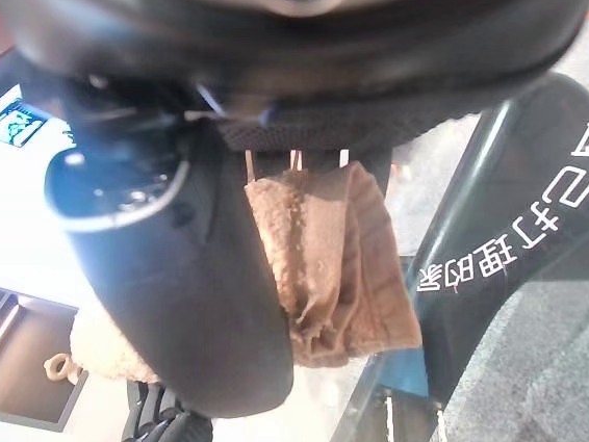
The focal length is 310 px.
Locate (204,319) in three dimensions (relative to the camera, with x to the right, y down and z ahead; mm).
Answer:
(-18, 20, 61)

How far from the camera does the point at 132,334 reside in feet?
0.196

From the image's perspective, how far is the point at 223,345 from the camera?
6.7 cm

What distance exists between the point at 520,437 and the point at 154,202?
0.640m

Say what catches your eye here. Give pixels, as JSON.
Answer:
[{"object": "folded cloth", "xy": [343, 259]}]

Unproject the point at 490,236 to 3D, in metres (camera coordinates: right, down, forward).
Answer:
(0.151, 0.013, 0.244)

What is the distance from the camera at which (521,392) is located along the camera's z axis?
0.481 metres

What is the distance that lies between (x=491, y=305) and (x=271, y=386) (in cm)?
23.3

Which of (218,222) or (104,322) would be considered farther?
(104,322)

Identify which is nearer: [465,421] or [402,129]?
[402,129]

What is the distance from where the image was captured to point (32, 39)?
0.140ft

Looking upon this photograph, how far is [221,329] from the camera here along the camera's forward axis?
0.210 ft

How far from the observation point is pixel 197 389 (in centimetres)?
7.4

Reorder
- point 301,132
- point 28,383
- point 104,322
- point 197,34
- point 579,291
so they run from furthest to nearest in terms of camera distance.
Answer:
1. point 28,383
2. point 579,291
3. point 104,322
4. point 301,132
5. point 197,34

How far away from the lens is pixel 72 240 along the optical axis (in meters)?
0.048

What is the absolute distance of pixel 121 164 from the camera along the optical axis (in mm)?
48

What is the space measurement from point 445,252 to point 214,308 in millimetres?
264

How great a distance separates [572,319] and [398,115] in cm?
58.4
